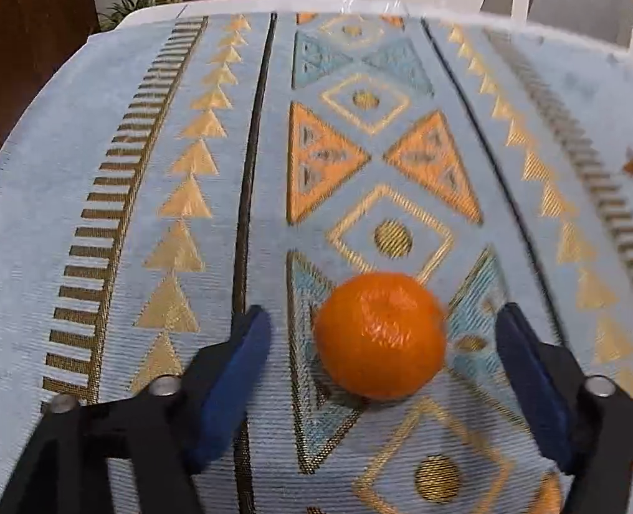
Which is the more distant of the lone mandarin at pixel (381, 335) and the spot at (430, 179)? The spot at (430, 179) is further away.
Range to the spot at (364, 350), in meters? I'd estimate 0.107 meters.
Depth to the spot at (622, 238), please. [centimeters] About 16.2 centimeters from the camera.
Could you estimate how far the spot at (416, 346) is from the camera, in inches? Approximately 4.2 inches.
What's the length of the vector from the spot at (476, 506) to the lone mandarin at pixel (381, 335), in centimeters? That's roughly 7.4 centimeters.
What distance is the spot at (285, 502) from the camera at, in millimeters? Its depth is about 109 millimeters.
